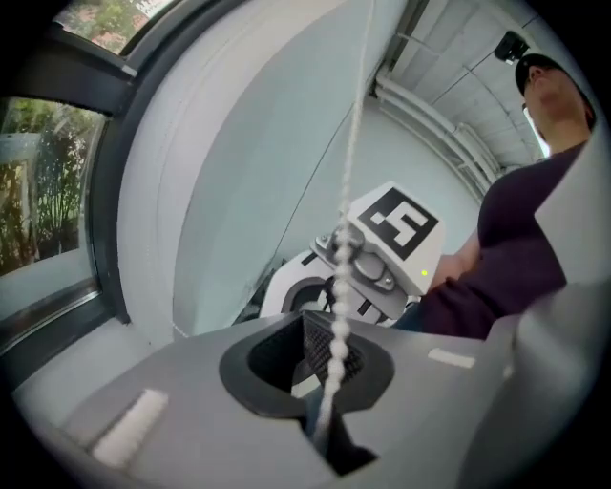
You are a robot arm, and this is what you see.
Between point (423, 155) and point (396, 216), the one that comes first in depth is point (396, 216).
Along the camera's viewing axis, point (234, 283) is 548mm out.
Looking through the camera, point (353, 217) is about 116mm away.
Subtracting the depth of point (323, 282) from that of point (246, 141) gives 55mm.
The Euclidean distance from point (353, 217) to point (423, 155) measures 2327mm.
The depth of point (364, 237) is 106mm.
